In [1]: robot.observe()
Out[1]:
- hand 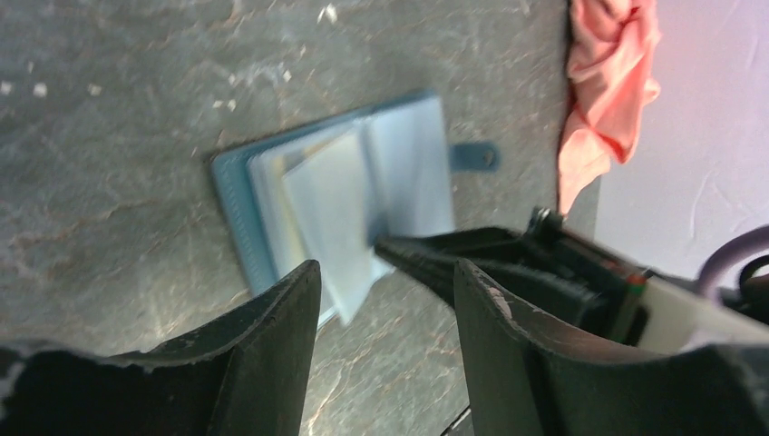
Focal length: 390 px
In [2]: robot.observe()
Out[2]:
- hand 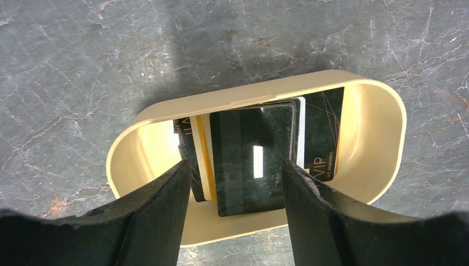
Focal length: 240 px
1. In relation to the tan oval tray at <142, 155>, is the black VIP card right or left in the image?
Right.
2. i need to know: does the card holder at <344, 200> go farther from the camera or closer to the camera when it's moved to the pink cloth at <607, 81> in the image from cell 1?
Farther.
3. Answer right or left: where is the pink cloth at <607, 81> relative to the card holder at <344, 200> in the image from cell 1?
Right.
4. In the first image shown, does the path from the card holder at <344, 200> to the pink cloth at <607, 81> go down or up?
Up.
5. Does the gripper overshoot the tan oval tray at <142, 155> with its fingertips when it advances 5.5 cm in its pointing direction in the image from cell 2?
Yep.
